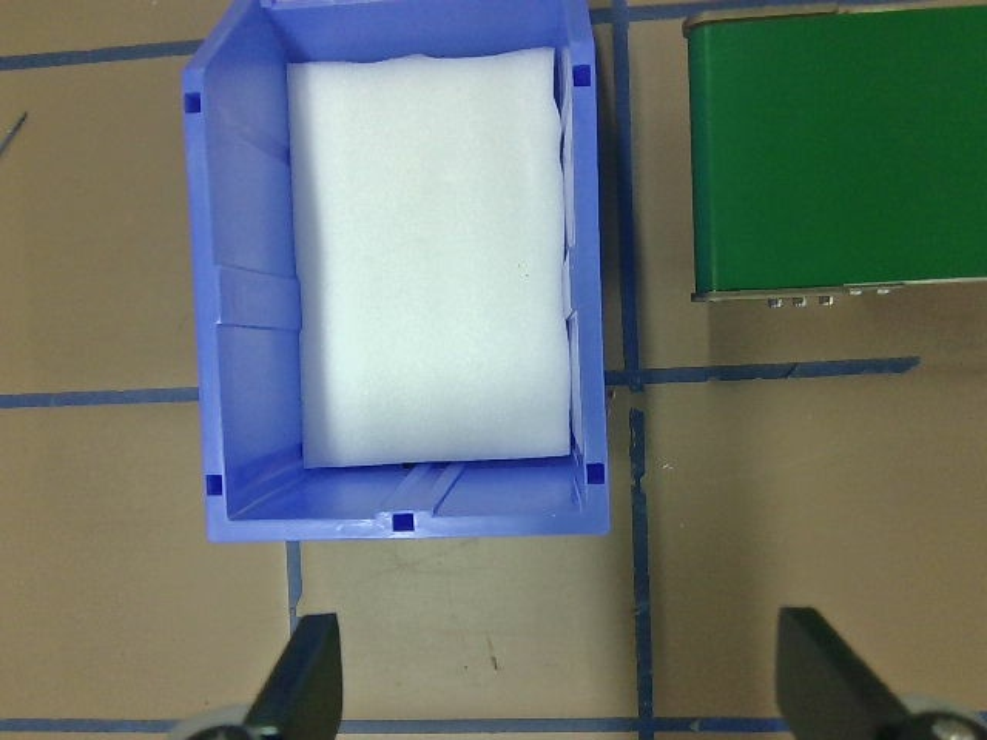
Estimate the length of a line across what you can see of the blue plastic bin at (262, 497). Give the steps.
Physical span ≈ 20.0 cm
Opposite edges: (195, 273), (599, 261)
Span in pixels = sqrt((599 - 195)^2 + (273 - 261)^2) = 404 px
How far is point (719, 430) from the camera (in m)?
0.473
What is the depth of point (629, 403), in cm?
47.7
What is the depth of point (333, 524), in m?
0.355
